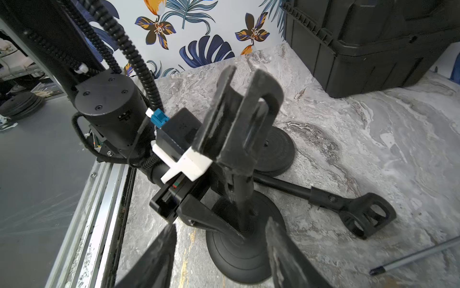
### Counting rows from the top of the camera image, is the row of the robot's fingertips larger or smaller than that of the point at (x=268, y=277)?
The row number is smaller for the robot's fingertips.

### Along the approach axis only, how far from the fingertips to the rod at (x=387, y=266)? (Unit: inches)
Roughly 1.9 inches ahead of the tips.

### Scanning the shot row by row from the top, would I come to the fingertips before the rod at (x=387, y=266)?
Yes.

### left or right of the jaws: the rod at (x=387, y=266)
Easy: right.

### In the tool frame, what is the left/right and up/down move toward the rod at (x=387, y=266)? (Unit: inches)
It's 7.6 inches right and 4.8 inches down.

